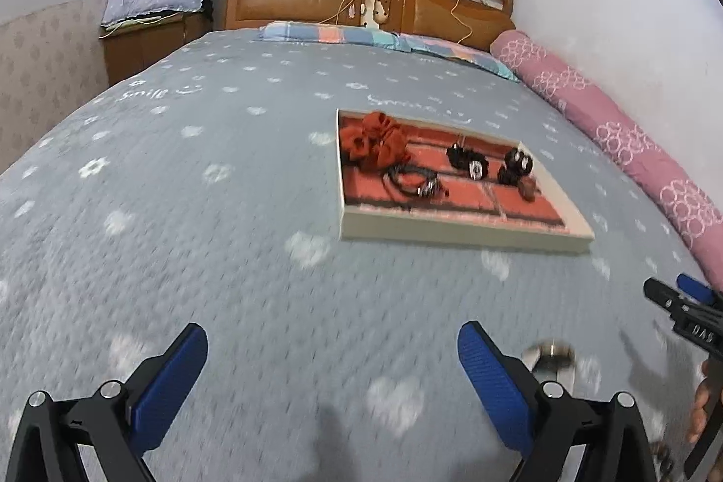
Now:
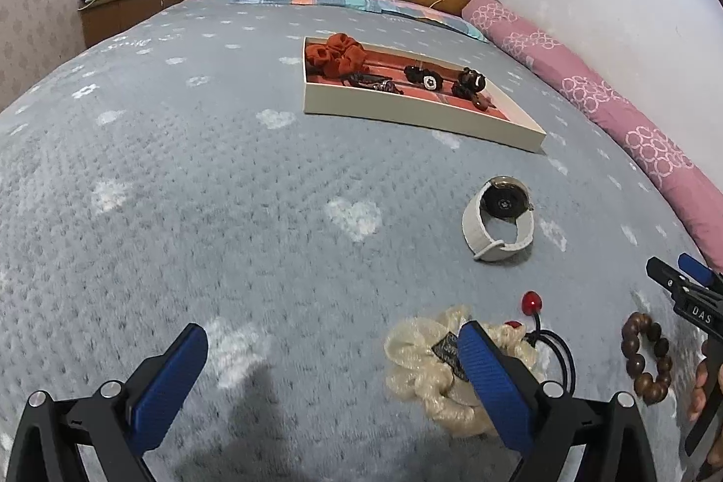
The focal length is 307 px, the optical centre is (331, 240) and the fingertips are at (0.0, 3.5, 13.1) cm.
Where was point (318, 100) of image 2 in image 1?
[357, 226]
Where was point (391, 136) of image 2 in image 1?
[438, 273]
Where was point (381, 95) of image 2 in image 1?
[428, 221]
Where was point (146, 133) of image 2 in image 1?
[160, 263]
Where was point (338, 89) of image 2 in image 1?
[380, 217]
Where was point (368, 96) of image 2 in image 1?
[415, 222]
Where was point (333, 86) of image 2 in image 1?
[375, 212]
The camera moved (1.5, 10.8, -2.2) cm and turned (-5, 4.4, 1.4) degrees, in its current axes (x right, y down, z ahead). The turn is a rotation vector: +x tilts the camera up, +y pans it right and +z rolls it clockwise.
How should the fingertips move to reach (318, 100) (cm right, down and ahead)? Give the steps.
In image 1: (357, 226)
Lens distortion: too large to triangulate
Depth ≈ 29.2 cm
Right of the camera ≈ -1.3 cm
Down from the camera ≈ -14.4 cm
Offset = (right, down, depth) − fingertips = (-1.3, -14.4, 29.2) − (0.0, 3.5, 13.1) = (-1.3, -17.9, 16.1) cm
Between the fingers? no
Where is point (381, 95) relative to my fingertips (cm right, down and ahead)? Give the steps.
In image 1: (428, 221)
Lens distortion: too large to triangulate
Depth ≈ 28.9 cm
Right of the camera ≈ 5.2 cm
Down from the camera ≈ -15.1 cm
Offset = (right, down, depth) − fingertips = (5.2, -15.1, 28.9) − (0.0, 3.5, 13.1) = (5.2, -18.6, 15.8) cm
Between the fingers? no
